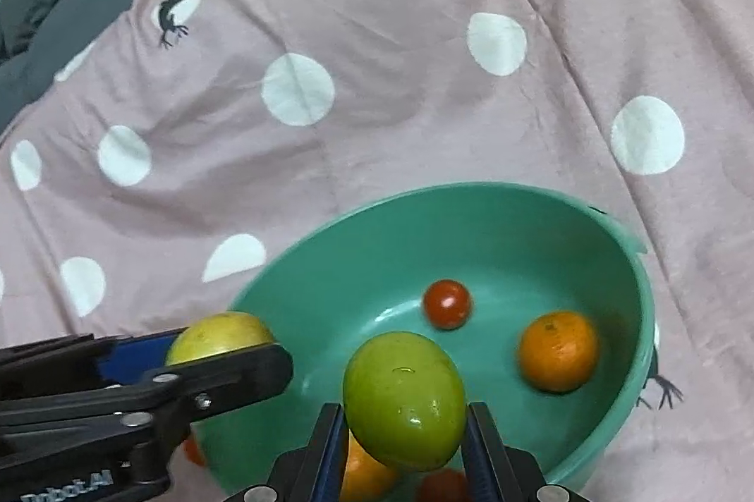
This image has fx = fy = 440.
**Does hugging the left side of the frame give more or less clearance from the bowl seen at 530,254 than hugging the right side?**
more

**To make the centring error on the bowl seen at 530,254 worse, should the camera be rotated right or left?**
left

